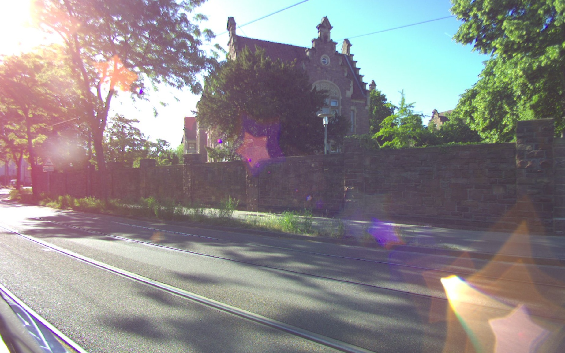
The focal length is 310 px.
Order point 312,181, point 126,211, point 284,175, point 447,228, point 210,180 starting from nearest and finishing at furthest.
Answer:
1. point 447,228
2. point 312,181
3. point 284,175
4. point 126,211
5. point 210,180

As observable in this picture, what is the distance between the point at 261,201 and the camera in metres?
13.1

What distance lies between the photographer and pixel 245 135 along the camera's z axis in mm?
21099

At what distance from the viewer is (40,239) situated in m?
8.15

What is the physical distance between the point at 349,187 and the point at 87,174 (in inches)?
919

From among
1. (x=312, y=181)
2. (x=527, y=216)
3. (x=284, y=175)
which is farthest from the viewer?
(x=284, y=175)

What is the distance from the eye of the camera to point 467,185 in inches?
335

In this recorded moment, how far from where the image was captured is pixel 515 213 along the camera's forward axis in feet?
25.9

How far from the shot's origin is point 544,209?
292 inches

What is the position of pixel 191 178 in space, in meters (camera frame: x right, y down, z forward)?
(-4.81, 0.11, 16.14)

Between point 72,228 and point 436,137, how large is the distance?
260ft

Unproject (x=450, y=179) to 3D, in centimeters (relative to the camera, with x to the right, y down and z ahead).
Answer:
(478, 9, 877)

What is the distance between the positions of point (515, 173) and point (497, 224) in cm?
135

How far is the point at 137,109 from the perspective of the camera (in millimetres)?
20159

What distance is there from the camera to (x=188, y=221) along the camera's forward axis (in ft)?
35.8

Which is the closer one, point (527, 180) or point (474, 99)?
point (527, 180)

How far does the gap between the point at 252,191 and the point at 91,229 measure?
240 inches

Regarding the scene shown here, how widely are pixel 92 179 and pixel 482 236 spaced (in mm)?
26162

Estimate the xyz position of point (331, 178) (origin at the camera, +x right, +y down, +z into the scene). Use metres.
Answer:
(1.78, 0.07, 11.14)

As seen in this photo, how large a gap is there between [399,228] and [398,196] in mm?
1306

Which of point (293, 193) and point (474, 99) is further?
point (474, 99)

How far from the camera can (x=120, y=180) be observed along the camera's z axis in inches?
836

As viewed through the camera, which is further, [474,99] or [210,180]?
[474,99]
